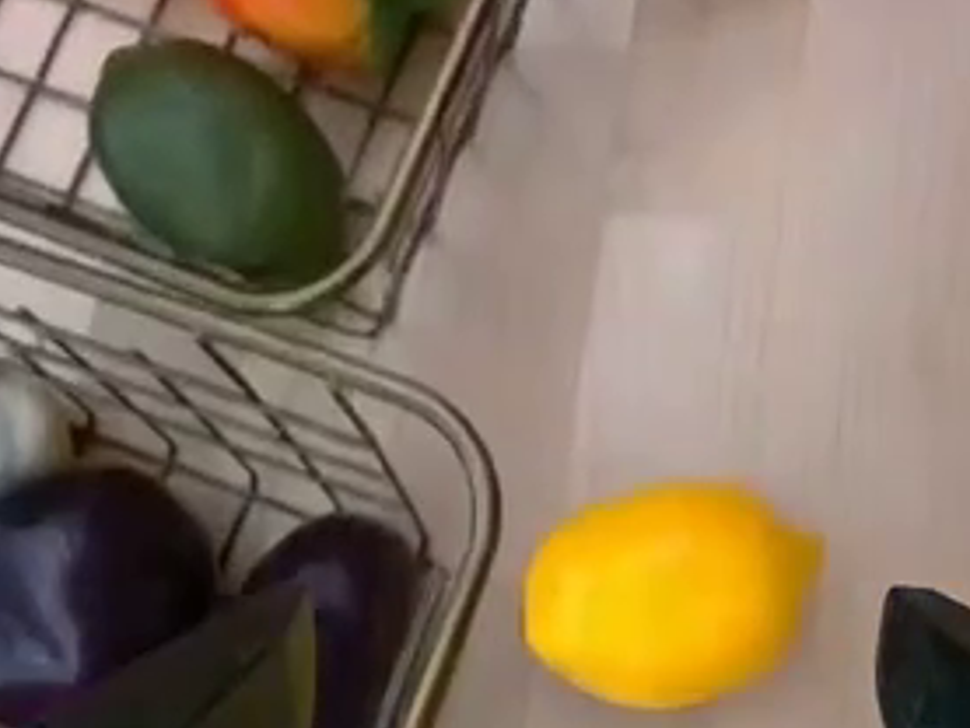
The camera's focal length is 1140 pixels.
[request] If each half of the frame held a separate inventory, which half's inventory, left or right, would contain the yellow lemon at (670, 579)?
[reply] right
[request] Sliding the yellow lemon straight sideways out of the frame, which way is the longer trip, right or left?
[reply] left
